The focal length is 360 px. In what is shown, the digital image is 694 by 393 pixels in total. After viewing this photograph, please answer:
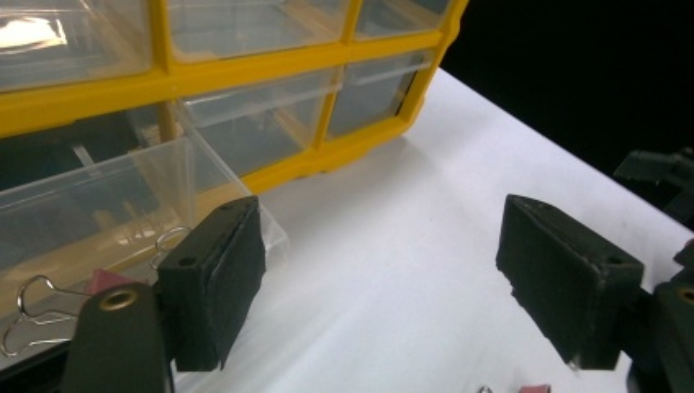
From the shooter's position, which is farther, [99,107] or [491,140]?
[491,140]

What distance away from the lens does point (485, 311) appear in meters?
0.273

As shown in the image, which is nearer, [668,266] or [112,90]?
[112,90]

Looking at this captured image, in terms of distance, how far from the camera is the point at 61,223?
154 millimetres

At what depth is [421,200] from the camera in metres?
0.339

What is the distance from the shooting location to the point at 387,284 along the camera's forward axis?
0.264 m

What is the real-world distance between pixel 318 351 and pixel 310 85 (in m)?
0.169

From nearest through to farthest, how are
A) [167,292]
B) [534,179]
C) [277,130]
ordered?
[167,292] < [277,130] < [534,179]

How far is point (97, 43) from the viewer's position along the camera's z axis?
0.482ft

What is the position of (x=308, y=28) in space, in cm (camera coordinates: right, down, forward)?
(-2.3, -10.2, 21.4)

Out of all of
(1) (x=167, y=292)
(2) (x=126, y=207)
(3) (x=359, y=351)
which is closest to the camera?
(1) (x=167, y=292)

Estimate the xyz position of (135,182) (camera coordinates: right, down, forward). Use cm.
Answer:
(-9.9, -0.7, 16.5)

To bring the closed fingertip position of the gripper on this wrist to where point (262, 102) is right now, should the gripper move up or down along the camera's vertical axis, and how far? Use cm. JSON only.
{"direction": "up", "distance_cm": 6.4}

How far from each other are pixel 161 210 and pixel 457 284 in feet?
0.718

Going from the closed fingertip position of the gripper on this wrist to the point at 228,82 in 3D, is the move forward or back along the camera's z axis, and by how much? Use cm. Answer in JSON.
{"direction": "forward", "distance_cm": 7.6}

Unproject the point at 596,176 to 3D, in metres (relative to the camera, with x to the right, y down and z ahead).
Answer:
(0.328, -0.028, 0.463)

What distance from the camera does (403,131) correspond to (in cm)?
38.3

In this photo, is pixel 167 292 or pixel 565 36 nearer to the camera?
pixel 167 292

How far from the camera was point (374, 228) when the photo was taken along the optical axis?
297 mm

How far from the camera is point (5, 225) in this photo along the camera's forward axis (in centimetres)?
13.6

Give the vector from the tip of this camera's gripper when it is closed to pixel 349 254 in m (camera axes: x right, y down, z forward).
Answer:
(-0.008, 0.037, 0.158)

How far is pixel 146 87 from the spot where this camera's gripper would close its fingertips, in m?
0.124

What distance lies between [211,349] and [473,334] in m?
0.233

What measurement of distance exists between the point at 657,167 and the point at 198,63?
36.4 centimetres

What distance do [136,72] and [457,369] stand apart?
0.251m

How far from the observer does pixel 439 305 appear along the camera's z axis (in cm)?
26.5

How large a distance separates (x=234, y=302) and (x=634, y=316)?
0.078 meters
